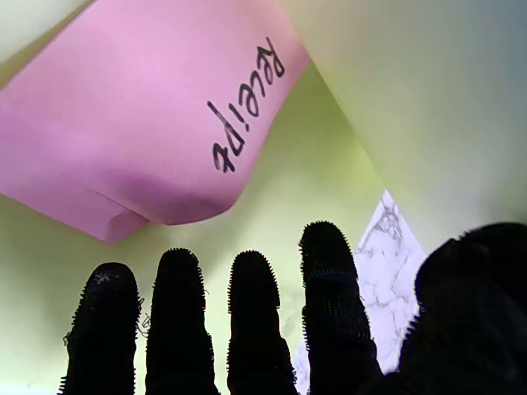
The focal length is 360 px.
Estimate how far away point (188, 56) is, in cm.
14.4
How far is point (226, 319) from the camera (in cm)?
21.0
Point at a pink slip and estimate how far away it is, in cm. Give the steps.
Location: (116, 139)
Edges: (60, 32), (201, 219)
Size in the image = sqrt((201 - 60)^2 + (219 - 32)^2) = 234 px
True size ≈ 8.9 cm
Depth = focal length * true size / size in the image = 360 * 8.9 / 234 = 13.7 cm
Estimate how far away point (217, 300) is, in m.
0.201
